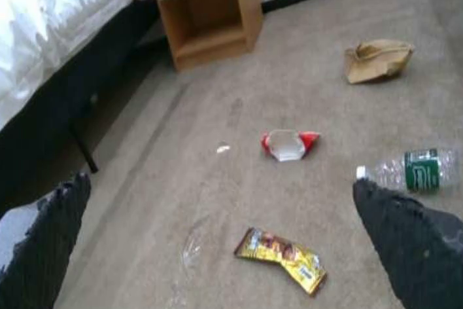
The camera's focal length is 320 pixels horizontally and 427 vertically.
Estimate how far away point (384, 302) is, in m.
0.55
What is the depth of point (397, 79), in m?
0.94
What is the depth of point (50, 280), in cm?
9.1
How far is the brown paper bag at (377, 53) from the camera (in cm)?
91.6
